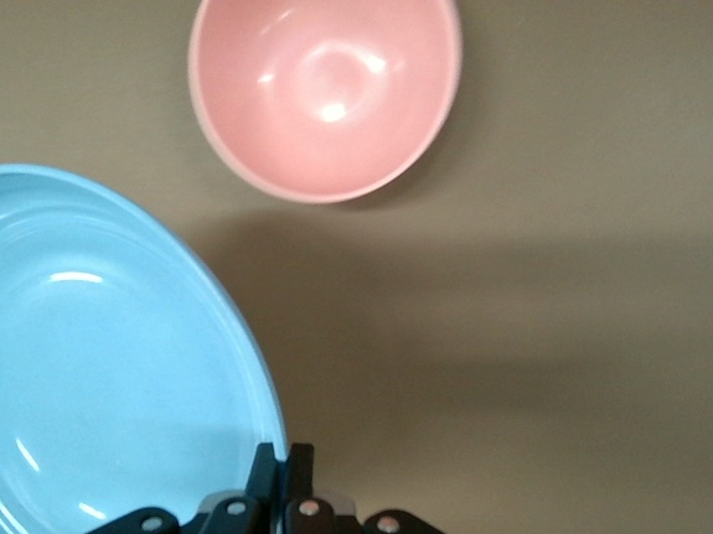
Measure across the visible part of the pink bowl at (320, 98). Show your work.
True span: about 13.3 cm
Opposite edges: (192, 101), (450, 101)
Span in pixels = 450 - 192 = 258 px
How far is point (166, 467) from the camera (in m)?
0.175
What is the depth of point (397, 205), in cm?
30.2
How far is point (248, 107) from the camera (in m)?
0.272
